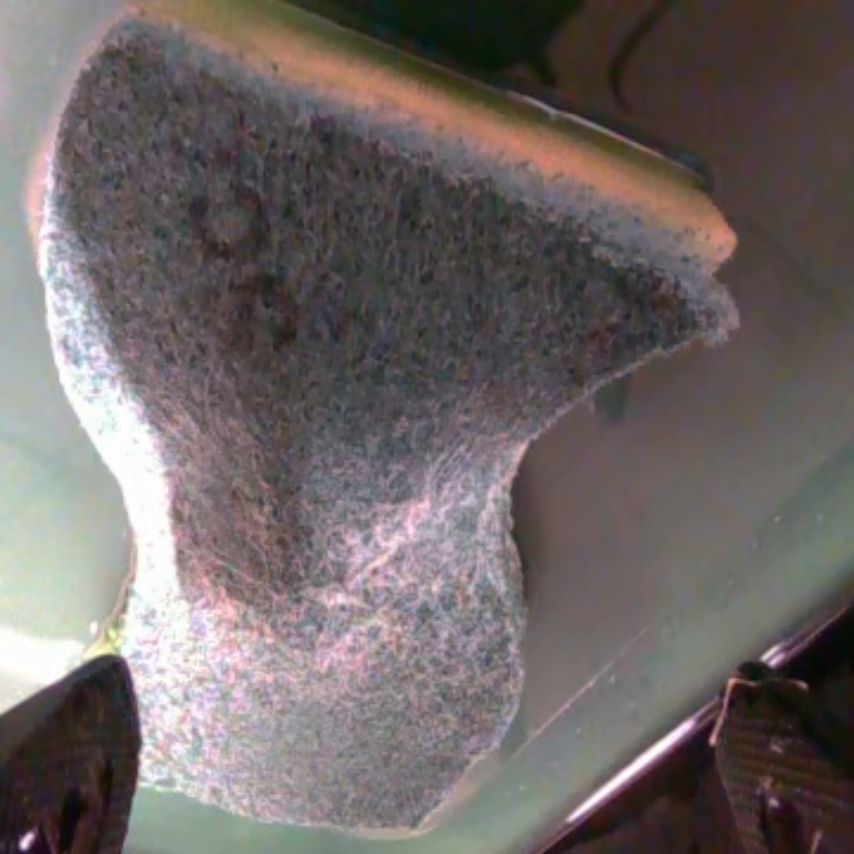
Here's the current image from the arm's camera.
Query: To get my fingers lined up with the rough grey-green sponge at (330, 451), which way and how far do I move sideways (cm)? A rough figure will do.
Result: 1 cm to the left.
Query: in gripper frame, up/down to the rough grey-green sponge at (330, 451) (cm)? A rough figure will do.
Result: 3 cm up.
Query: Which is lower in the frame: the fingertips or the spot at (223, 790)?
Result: The spot at (223, 790).
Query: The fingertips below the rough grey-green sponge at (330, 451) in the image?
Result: Yes.
